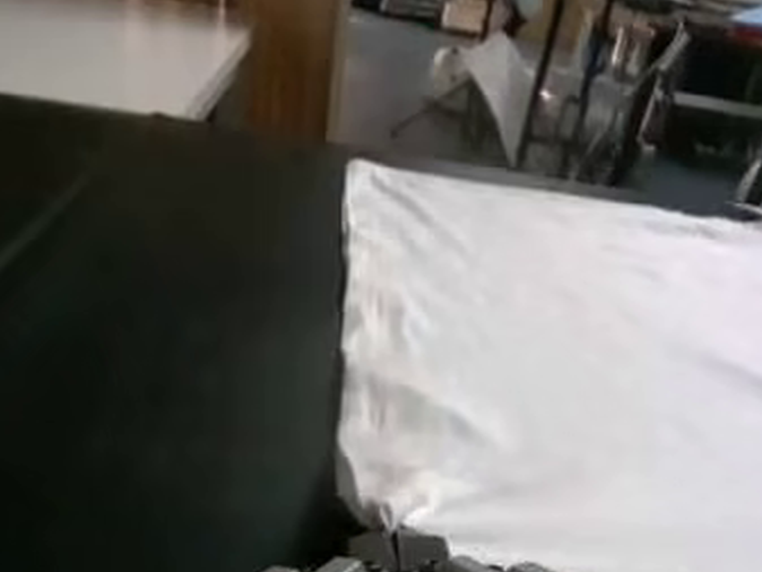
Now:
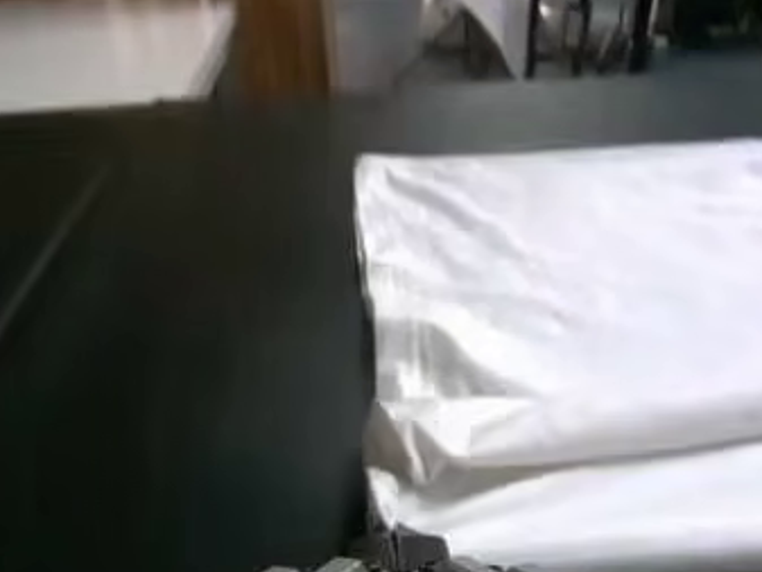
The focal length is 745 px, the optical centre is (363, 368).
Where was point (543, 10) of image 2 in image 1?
[545, 95]
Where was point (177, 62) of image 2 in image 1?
[183, 79]
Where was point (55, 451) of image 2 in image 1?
out of view
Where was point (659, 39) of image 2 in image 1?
[647, 146]
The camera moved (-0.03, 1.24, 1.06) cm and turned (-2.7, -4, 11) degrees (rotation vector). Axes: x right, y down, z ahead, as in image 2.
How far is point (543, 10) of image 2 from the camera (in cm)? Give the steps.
In image 1: (545, 95)
Lens distortion: small
Without the rotation = (545, 95) rotated by (2.7, 4, -11) degrees = (544, 13)
Shift in y = 13 - 10 = 3 px, too small to triangulate
Estimated depth: about 333.1 cm
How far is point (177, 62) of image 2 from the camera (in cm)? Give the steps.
In image 1: (183, 79)
Lens distortion: small
Without the rotation = (183, 79) rotated by (2.7, 4, -11) degrees = (179, 78)
Shift in y = 78 - 62 = 16 px
Pixels from centre = 78 - 368 = -290 px
Depth = (focal length * move down - pixels from centre * move ahead) / shift = (745 * 1.24 - (-290) * 1.06) / 16 = (923.8 - (-307.4)) / 16 = 1231.2 / 16 = 77.0 cm
